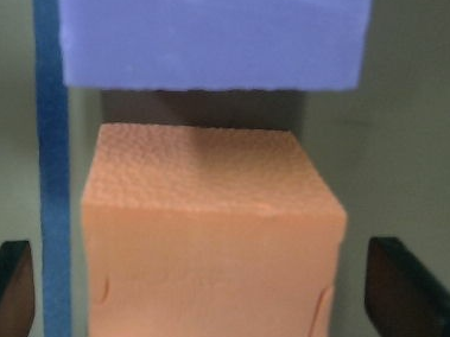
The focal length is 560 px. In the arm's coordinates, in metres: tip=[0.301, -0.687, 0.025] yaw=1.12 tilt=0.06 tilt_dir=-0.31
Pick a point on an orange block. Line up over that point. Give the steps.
Orange block: at (214, 227)
Spot straight below the gripper: (199, 250)
Error right in the picture ≈ 0.002 m
Error up in the picture ≈ 0.024 m
Picture right, in the arm's axes = (cos(yaw), sin(yaw)) = (cos(1.12), sin(1.12)) = (0.436, 0.900)
Picture up, in the arm's axes = (-sin(yaw), cos(yaw)) = (-0.900, 0.436)
Move = error right × picture right + error up × picture up = 0.002 × (0.436, 0.900) + 0.024 × (-0.900, 0.436) = (-0.021, 0.012) m
Target = tip + move = (0.301, -0.687) + (-0.021, 0.012) = (0.280, -0.675) m
Length of the move = √((-0.021)² + 0.012²) = 0.024 m
Lined up before the move (within 0.02 m)? 0.024 ≥ 0.02, so no
